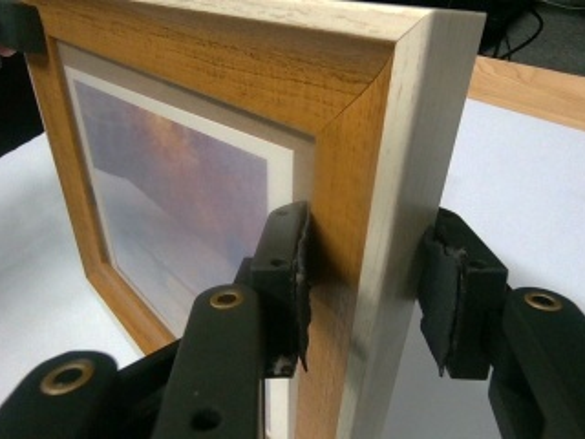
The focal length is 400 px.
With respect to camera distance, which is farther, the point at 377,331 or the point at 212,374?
the point at 377,331

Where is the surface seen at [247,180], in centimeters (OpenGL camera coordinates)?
(-1.3, 1.1, -11.7)

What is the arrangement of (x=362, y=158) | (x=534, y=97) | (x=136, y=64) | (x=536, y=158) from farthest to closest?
(x=534, y=97), (x=536, y=158), (x=136, y=64), (x=362, y=158)

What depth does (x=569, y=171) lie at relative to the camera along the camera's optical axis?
25.5 centimetres

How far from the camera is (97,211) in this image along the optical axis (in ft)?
0.83

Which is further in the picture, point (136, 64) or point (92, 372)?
point (136, 64)

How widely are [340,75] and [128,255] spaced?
0.643 feet

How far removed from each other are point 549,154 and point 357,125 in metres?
0.26

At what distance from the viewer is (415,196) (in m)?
0.08

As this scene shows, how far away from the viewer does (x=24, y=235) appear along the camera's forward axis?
38.8 centimetres

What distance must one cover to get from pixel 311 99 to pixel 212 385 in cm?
6.0

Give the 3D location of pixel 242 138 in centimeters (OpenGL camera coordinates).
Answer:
(-1.4, 2.3, -11.1)

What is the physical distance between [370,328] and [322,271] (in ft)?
0.06

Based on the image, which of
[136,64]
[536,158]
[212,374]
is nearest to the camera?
[212,374]

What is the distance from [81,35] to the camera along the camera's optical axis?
7.43 inches

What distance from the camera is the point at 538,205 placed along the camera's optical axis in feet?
0.80

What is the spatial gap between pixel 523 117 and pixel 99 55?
0.964 feet

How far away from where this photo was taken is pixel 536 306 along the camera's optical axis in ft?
0.21

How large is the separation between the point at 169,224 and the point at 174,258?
0.063 ft

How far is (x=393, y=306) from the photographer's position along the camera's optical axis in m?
0.09

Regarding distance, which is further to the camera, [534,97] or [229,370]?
[534,97]

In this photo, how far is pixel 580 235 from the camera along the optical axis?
0.730 ft

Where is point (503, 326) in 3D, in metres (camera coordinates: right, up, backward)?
(0.037, -0.019, -0.068)
